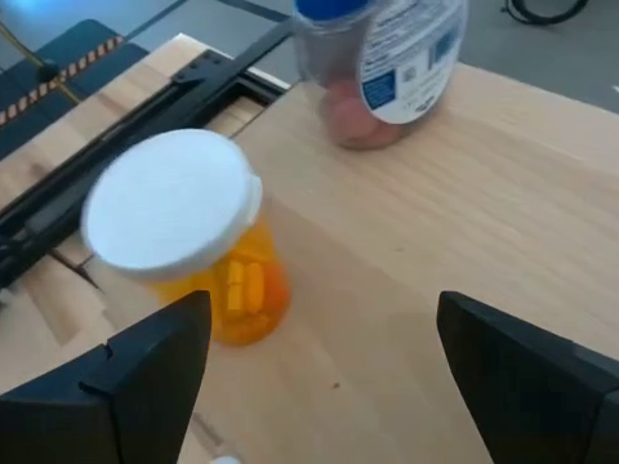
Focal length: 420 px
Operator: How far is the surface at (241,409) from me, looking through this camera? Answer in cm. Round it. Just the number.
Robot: 14
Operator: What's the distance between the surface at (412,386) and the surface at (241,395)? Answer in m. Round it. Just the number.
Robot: 0.06
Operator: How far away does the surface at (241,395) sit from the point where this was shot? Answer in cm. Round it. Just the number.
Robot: 14
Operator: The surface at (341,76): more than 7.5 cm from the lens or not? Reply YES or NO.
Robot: YES.
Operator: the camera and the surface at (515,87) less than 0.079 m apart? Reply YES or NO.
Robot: NO.
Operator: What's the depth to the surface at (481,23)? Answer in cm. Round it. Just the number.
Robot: 179
